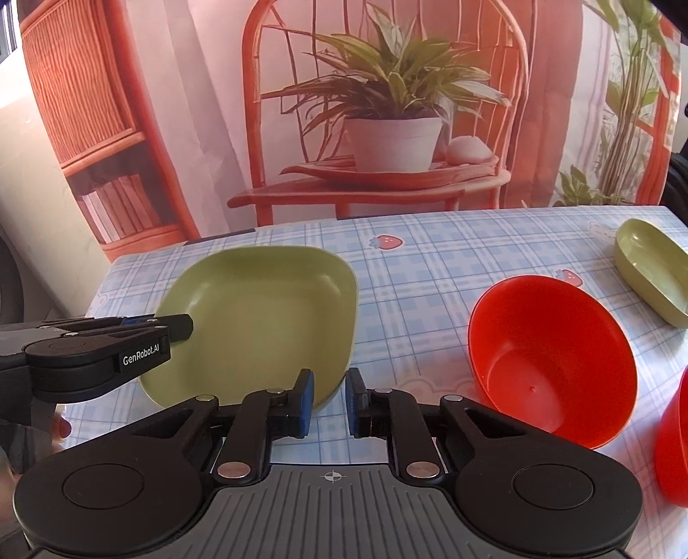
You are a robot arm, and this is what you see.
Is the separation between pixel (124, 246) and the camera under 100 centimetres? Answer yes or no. Yes.
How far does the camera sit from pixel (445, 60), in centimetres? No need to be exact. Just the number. 32
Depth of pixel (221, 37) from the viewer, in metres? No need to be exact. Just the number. 0.28
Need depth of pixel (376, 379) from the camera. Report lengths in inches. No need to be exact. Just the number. 8
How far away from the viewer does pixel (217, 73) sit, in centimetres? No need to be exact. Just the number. 32
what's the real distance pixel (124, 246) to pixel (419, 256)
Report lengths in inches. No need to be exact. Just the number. 19
